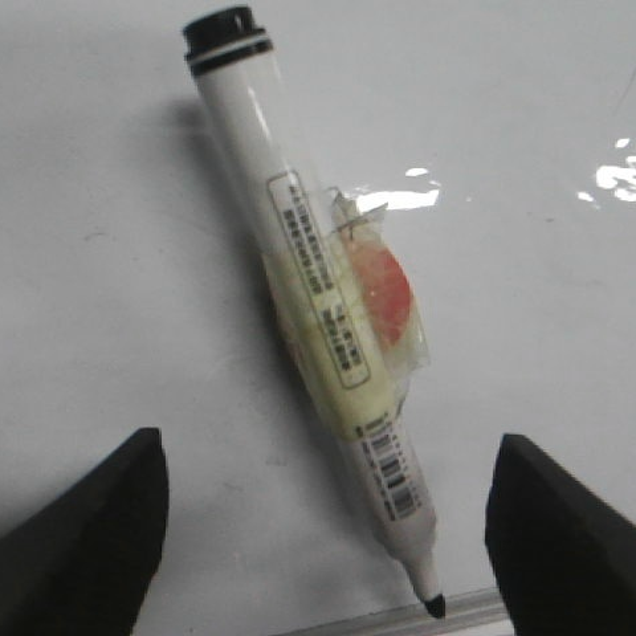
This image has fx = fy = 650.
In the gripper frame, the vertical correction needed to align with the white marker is 1 inch up.
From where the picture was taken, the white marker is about 5 inches away.
